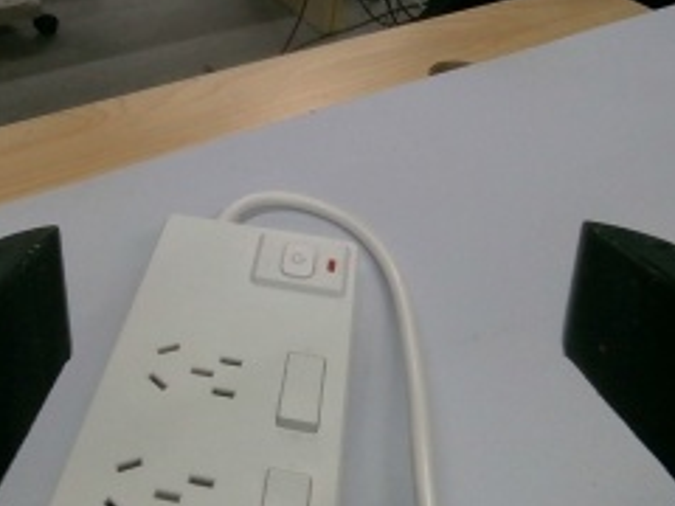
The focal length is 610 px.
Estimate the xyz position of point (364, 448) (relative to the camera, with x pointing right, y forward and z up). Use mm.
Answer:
(9, 231, -71)

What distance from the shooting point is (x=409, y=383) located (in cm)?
23.9

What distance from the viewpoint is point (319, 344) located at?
0.752 ft

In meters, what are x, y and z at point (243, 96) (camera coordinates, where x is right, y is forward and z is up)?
(-0.065, 0.413, 0.108)

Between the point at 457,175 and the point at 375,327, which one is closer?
the point at 375,327

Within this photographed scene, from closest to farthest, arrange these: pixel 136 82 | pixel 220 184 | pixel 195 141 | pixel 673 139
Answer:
pixel 220 184 < pixel 195 141 < pixel 673 139 < pixel 136 82

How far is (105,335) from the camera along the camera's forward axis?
24.5cm

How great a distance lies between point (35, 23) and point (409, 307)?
5.615ft

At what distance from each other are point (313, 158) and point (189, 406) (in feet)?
0.585

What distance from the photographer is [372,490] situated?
0.726 feet

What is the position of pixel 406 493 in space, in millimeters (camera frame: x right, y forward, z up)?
(23, 223, -84)

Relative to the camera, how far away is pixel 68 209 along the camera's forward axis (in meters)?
0.290

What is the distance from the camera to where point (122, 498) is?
0.180 meters

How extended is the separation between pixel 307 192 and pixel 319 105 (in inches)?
4.63

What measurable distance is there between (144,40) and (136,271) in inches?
61.01

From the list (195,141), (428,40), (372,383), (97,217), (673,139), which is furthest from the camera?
(428,40)

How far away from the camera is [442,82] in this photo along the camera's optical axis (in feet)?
1.369

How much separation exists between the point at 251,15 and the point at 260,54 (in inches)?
9.23

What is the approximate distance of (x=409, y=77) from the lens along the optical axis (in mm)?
455

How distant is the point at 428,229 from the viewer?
31.7 cm

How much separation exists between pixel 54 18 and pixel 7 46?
0.155 metres

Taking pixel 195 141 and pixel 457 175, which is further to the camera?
pixel 195 141

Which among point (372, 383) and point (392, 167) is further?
point (392, 167)
